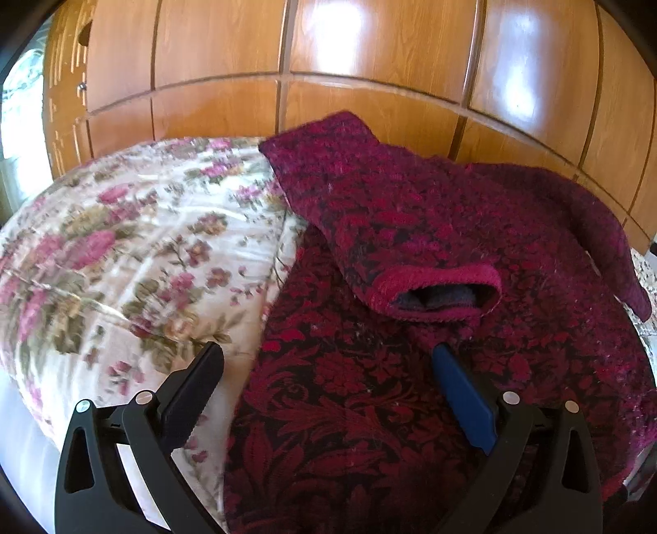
Estimate the real-world distance between the floral bedspread at (123,254) and pixel (451,336). A rough figure will do. Say it as you would aloud. Not visible? Then just say n/a.
=> two hundred thirty-four millimetres
Locate the dark red patterned sweater with one point. Not visible? Then just say n/a.
=> (369,390)
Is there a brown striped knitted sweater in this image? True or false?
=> false
